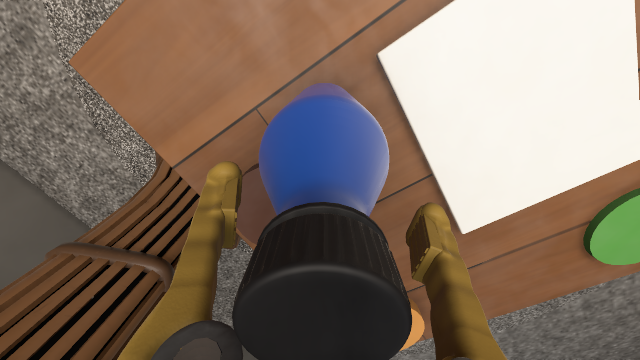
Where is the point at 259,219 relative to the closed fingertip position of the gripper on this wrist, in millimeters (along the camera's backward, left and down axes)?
(-88, 65, 26)

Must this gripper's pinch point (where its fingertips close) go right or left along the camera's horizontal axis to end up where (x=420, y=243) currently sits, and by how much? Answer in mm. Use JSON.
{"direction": "right", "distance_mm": 44}

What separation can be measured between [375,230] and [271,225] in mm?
20

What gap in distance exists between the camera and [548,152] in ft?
0.65

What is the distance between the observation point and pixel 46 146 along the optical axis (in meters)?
1.06

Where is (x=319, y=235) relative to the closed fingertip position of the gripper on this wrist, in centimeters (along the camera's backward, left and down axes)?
(10.1, 0.5, -0.5)

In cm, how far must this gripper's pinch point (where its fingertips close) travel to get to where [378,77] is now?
11.5

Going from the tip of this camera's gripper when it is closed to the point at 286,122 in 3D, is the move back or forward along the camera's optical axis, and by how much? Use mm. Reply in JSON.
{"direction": "back", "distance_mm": 57}

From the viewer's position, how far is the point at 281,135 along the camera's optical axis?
0.248 feet

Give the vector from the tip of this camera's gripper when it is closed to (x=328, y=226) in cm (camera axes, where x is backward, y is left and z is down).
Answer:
(9.9, 0.4, -0.6)

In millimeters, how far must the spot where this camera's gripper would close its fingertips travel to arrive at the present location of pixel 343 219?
97

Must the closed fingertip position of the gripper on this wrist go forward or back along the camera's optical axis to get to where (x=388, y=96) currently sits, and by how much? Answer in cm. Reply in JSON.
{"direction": "forward", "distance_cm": 5.3}

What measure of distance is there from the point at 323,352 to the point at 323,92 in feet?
0.28

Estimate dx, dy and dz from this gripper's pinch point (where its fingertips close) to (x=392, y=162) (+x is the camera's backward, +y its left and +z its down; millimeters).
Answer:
(-79, -63, -30)

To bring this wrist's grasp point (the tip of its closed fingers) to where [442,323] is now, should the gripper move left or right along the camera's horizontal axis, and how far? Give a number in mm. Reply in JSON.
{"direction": "right", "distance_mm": 37}

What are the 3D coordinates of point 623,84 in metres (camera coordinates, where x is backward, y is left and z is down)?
(-0.174, -0.233, -0.073)

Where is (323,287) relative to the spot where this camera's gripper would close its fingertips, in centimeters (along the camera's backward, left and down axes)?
(10.5, 0.5, 0.1)

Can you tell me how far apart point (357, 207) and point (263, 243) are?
0.02 meters

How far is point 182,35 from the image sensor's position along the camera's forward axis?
6.79 inches

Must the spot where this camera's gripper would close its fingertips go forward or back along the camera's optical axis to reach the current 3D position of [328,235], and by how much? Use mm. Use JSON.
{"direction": "back", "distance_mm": 101}
